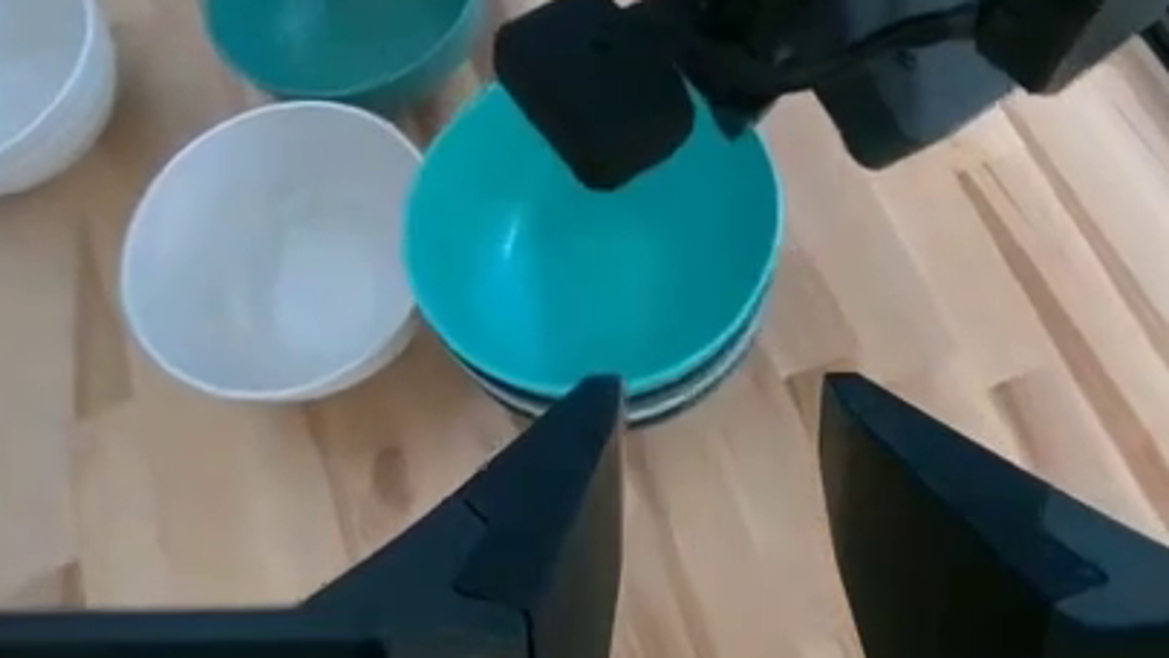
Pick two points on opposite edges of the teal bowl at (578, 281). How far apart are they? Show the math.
Real size ≈ 14.6 cm
Edges: (408, 229), (772, 270)
Size in the image = √((772 - 408)² + (270 - 229)²) = 366 px
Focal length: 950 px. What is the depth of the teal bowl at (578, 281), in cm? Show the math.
Distance from the camera = focal length × real size / size in the image = 950 × 14.6 / 366 = 37.9 cm
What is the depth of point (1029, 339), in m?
0.478
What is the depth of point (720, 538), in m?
0.450
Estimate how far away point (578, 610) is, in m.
0.074
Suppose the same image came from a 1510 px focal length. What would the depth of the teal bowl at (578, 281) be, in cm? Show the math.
Distance from the camera = focal length × real size / size in the image = 1510 × 14.6 / 366 = 60.2 cm
